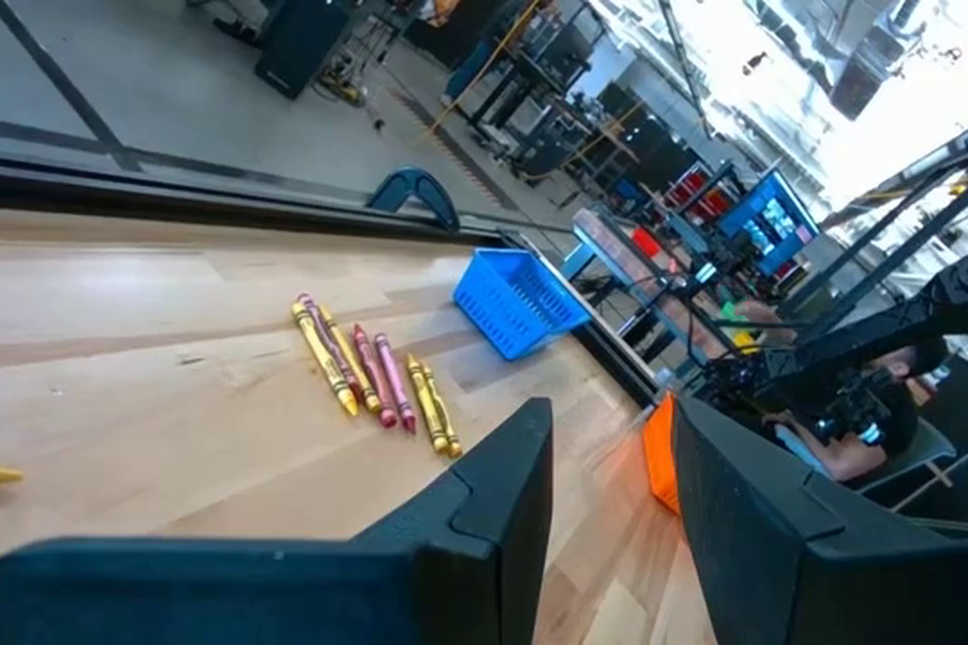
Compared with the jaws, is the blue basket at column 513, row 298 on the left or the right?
left
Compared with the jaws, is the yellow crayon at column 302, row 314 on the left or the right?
left
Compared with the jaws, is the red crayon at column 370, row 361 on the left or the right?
left
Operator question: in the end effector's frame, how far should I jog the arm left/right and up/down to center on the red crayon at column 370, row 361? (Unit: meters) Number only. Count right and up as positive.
(-0.145, -0.101)
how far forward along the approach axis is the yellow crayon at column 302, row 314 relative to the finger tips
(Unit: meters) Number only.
0.262
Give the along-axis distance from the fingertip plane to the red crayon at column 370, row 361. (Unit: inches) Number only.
10.5
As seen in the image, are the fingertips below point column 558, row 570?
no
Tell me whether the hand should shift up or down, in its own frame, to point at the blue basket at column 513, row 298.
down
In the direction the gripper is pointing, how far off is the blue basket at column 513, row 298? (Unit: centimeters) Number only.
42.7
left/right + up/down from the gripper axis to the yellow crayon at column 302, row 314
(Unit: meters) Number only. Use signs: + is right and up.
(-0.184, -0.066)
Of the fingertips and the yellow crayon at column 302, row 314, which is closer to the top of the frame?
the yellow crayon at column 302, row 314
